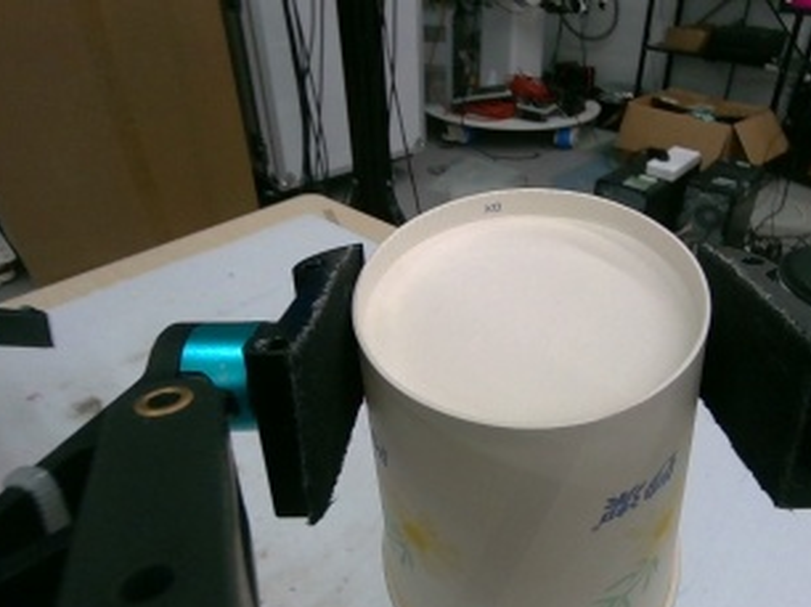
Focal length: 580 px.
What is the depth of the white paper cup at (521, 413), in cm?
8.8
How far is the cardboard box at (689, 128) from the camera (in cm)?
254.3
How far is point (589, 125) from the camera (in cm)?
336.1
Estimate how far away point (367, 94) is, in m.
1.43
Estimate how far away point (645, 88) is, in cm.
337.5
